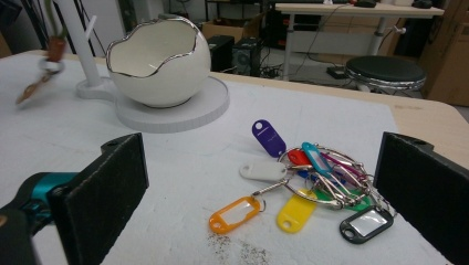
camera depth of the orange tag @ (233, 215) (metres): 0.202
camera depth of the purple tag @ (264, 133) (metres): 0.257
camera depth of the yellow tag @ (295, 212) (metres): 0.204
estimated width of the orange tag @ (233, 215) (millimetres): 19
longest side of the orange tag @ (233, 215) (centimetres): 4.7
